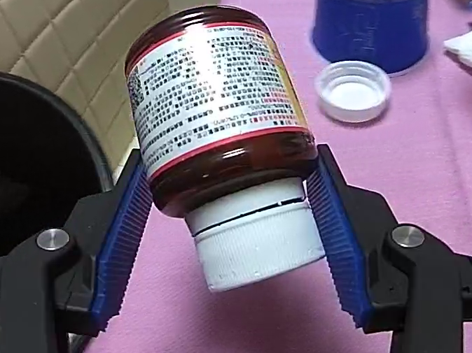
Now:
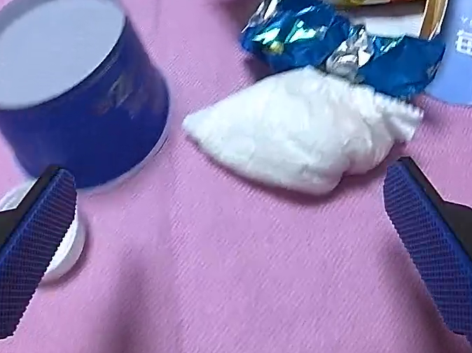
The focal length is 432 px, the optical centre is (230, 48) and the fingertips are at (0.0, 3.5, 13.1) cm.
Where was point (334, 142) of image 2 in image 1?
out of view
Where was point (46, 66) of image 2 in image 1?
out of view
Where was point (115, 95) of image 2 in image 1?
[418, 12]
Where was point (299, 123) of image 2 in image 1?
out of view
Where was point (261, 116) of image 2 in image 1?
out of view
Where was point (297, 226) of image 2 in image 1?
out of view
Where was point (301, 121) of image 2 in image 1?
out of view
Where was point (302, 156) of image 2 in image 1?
out of view
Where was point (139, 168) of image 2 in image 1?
[414, 68]
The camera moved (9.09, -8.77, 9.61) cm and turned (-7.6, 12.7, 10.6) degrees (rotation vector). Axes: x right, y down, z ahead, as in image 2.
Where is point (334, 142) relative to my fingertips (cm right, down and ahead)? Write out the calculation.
Match in image 1: out of view, so can't triangulate
Depth by eye ≈ 14.2 cm
Right of the camera = (x − centre x) × depth / focal length = (334 − 230) × 14.2 / 432 = 3.4 cm
Down from the camera = (y − centre y) × depth / focal length = (142 − 48) × 14.2 / 432 = 3.1 cm
From the fingertips = (right, down, depth) − fingertips = (3.4, 3.1, 14.2) − (0.0, 3.5, 13.1) = (3.4, -0.4, 1.1) cm
Would closing now pinch that exact spot? maybe
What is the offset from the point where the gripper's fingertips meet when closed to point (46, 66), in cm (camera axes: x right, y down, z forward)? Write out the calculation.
Match in image 1: out of view, so can't triangulate
Depth by eye ≈ 14.7 cm
Right of the camera ≈ -6.7 cm
Down from the camera ≈ 0.7 cm
From the fingertips = (right, down, depth) − fingertips = (-6.7, 0.7, 14.7) − (0.0, 3.5, 13.1) = (-6.7, -2.8, 1.6) cm
Would closing now pinch that exact spot? no
